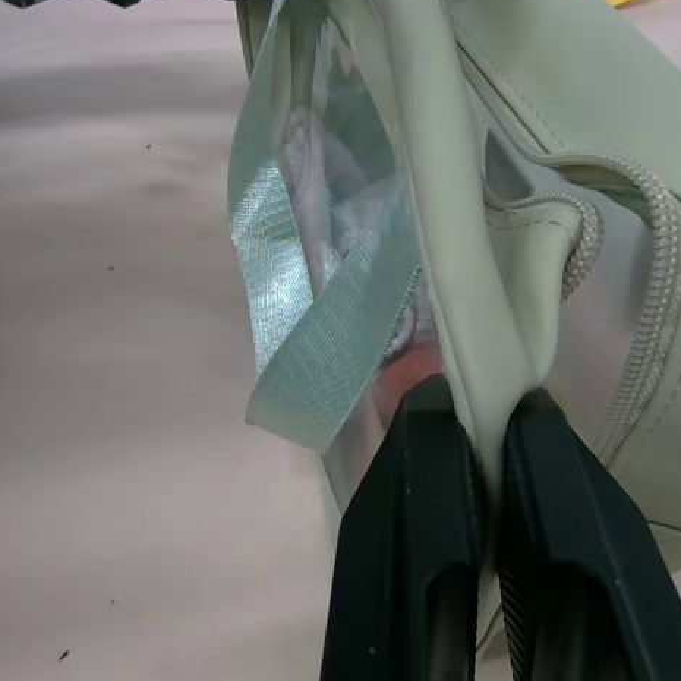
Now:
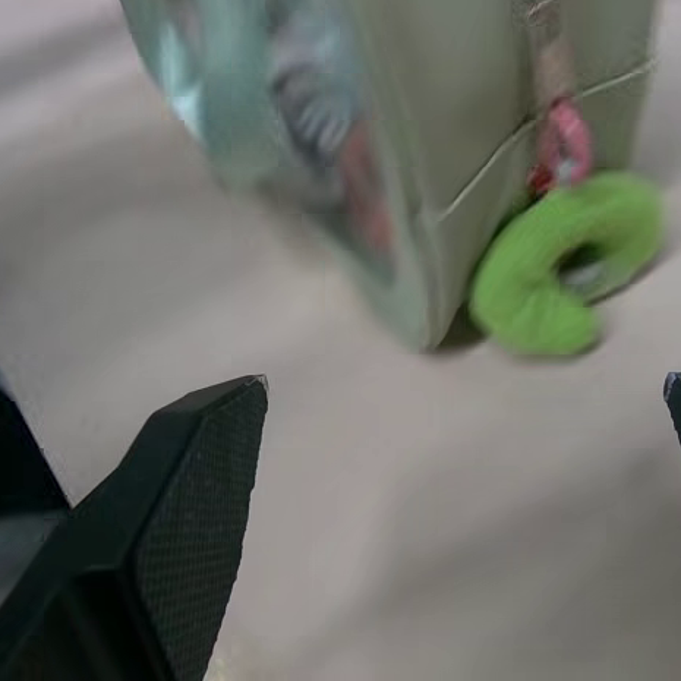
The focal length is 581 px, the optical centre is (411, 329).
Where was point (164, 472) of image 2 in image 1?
on the gripper
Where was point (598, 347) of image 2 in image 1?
out of view
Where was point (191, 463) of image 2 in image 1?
on the gripper
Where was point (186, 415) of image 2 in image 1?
on the gripper
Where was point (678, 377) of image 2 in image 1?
on the gripper
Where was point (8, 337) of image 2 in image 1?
out of view
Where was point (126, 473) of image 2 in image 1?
on the gripper
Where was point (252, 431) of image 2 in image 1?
on the gripper
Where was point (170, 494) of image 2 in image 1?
on the gripper
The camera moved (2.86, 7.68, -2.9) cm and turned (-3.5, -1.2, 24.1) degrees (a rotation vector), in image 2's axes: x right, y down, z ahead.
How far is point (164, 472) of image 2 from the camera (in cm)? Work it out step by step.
Same point in image 1: it moves with the camera, so can't triangulate
Depth ≈ 6.5 cm
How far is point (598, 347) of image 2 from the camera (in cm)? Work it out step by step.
Same point in image 1: out of view, so can't triangulate
Depth ≈ 19.7 cm
